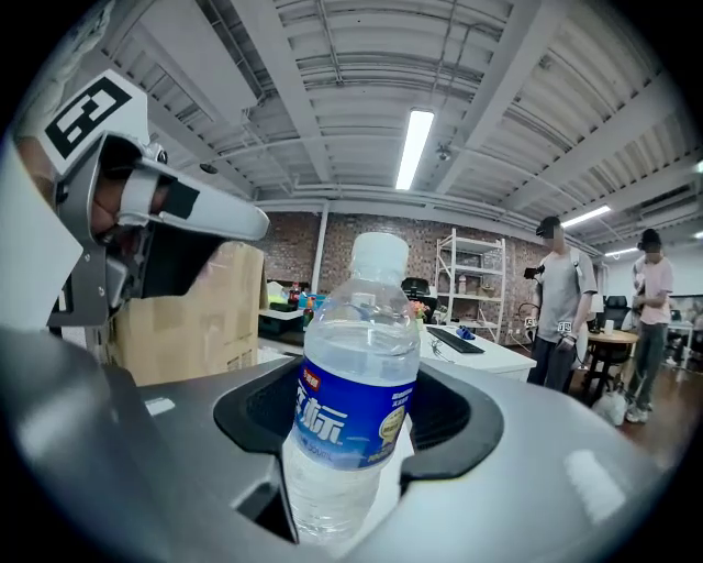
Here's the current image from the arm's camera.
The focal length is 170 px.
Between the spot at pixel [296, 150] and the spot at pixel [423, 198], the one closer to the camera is the spot at pixel [296, 150].
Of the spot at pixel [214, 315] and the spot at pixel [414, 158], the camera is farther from the spot at pixel [414, 158].
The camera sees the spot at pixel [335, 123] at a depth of 1.63 m.
